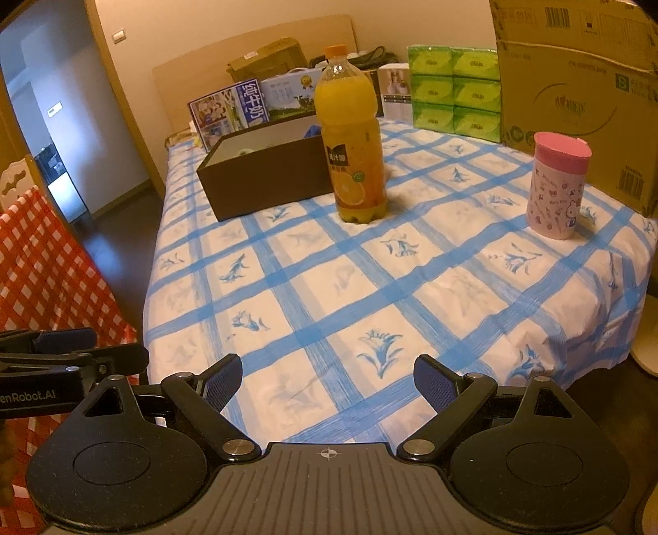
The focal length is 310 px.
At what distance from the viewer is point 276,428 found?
0.261 m

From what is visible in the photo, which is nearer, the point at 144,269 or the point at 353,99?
the point at 353,99

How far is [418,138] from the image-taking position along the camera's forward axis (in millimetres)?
709

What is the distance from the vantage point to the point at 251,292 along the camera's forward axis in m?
0.409

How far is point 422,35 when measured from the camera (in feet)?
3.753

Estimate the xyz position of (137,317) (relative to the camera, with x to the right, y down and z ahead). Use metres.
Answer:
(-0.962, 0.167, 1.329)

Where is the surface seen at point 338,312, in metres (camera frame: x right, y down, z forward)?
(0.012, 0.033, 0.351)

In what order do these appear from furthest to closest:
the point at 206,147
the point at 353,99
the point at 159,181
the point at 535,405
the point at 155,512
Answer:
the point at 159,181 → the point at 206,147 → the point at 353,99 → the point at 535,405 → the point at 155,512

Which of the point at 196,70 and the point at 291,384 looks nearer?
the point at 291,384

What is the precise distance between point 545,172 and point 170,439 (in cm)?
45.9

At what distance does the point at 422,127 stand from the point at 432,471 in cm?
89.2

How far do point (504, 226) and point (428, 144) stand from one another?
37.7cm

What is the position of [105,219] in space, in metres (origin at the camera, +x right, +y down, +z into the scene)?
(-2.294, -0.659, 2.518)

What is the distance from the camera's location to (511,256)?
35.0 centimetres

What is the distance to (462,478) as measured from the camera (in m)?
0.049

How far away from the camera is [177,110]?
1481 mm

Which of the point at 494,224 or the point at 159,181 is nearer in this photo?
the point at 494,224

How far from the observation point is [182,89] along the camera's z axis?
4.653ft

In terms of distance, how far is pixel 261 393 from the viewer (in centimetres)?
29.2

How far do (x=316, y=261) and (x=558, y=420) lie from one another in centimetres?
38.1

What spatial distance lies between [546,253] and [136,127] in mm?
2102

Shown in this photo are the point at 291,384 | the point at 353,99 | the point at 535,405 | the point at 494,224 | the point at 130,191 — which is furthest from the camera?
the point at 130,191

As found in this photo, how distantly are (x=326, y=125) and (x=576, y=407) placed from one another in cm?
42.8
